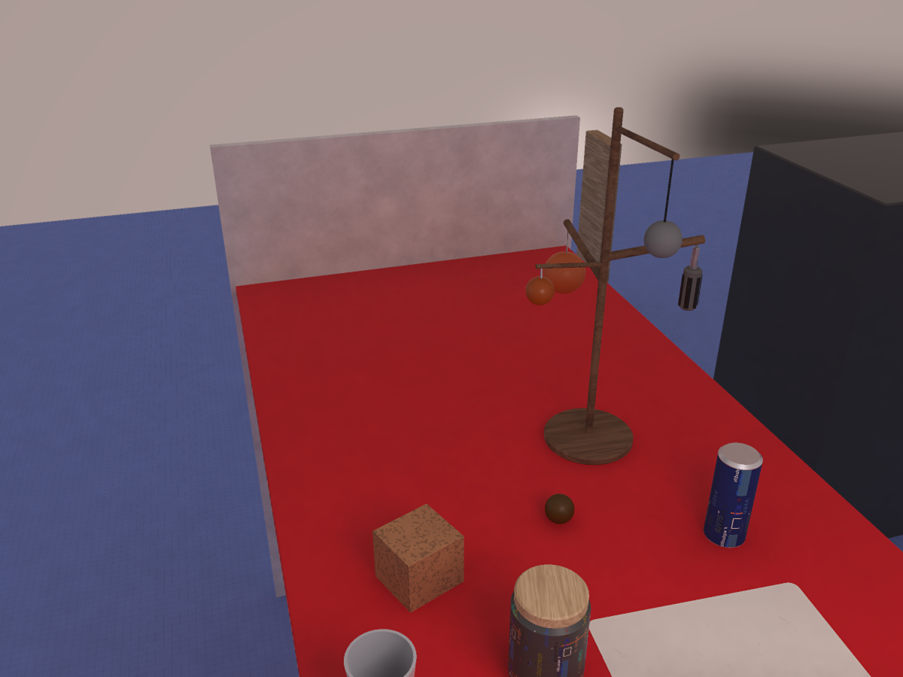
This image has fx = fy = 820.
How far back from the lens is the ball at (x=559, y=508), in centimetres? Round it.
108
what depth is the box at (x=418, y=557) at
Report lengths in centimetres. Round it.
95
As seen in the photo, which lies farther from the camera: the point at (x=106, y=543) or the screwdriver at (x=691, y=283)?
point at (x=106, y=543)
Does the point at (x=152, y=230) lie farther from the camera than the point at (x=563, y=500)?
Yes.
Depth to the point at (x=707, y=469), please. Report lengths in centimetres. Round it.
120
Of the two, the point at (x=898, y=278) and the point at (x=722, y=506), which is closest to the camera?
point at (x=722, y=506)
